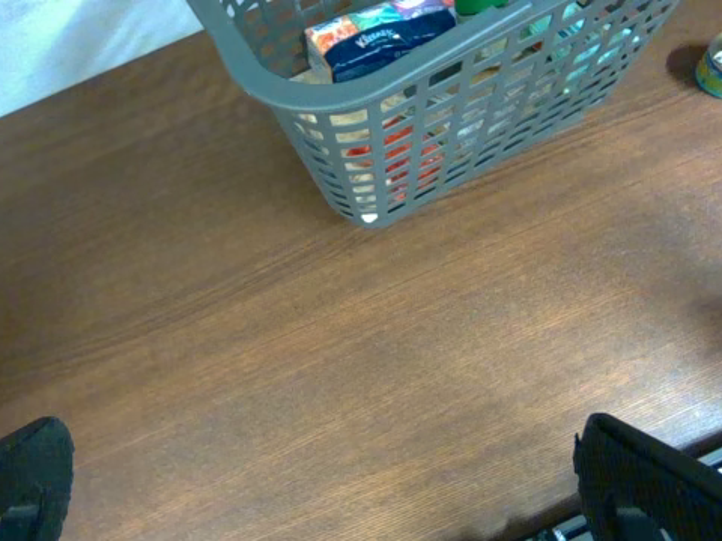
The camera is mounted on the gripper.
(1) Can you tell how far the spot at (163, 359) is from the camera?
1: 13.2in 2: 20.5in
Solution: 2
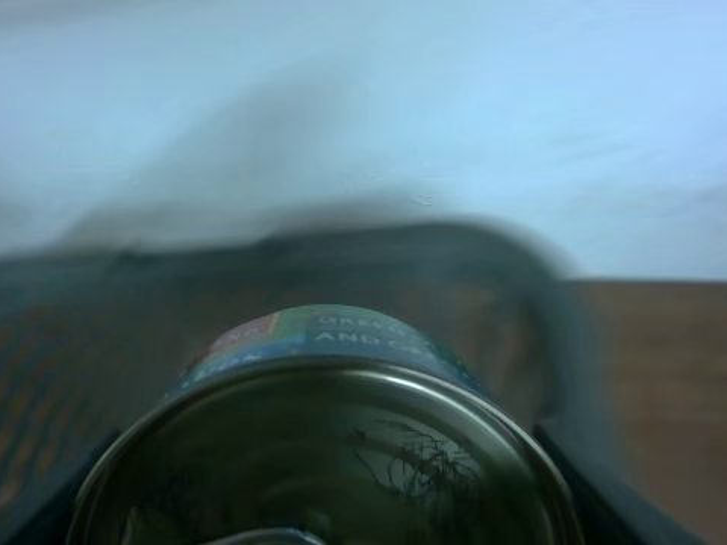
(2) Can you tell how far the spot at (423, 67) is from the camera?
1: 7.2in 2: 15.0in
Solution: 2
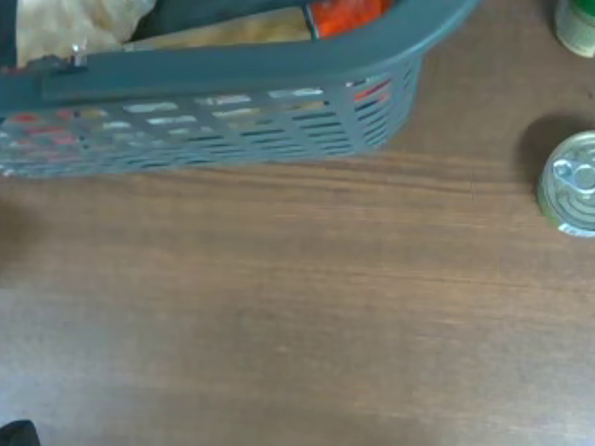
(3) Can you tell how far the spot at (134, 190) is from the camera?
1: 10.7in 2: 5.5in 3: 20.6in
Solution: 3
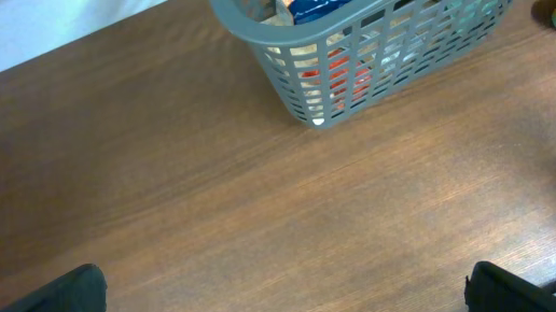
(4) Can you tell how far the spot at (502, 272) is from the camera?
1: 3.1in 2: 5.7in
Solution: 1
